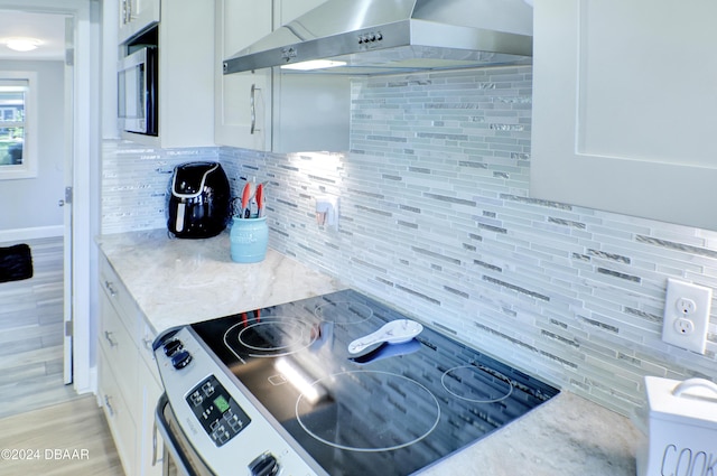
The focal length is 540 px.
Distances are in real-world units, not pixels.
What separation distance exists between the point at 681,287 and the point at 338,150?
42.1 inches

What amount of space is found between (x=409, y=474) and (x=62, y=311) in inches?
154

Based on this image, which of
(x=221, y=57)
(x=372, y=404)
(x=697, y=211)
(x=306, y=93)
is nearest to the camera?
(x=697, y=211)

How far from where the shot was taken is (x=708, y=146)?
0.58m

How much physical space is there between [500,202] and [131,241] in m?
1.80

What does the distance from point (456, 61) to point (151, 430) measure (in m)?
1.36

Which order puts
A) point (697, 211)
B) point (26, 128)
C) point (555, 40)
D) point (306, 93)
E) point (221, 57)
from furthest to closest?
point (26, 128)
point (221, 57)
point (306, 93)
point (555, 40)
point (697, 211)

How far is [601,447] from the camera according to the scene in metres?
0.96

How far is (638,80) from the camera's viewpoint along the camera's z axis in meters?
0.64

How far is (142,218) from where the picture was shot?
8.66 ft

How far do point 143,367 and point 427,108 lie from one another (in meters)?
1.17

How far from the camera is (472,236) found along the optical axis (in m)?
1.32

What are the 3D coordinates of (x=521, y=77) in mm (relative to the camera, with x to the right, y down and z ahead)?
(347, -341, 1151)

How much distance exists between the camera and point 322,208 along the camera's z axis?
1882 millimetres

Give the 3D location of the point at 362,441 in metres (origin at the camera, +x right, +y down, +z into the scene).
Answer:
(0.01, 0.36, 0.94)

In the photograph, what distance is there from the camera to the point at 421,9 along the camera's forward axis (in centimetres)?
85

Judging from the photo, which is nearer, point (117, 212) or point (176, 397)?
point (176, 397)

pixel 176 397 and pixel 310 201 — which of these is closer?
pixel 176 397

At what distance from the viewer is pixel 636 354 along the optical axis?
1015 mm

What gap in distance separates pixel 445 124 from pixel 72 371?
2578 mm

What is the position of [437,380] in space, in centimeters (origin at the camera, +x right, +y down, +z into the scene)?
(17, 31, 119)

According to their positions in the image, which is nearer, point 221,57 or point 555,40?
point 555,40

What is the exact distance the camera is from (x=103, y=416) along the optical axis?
8.76ft
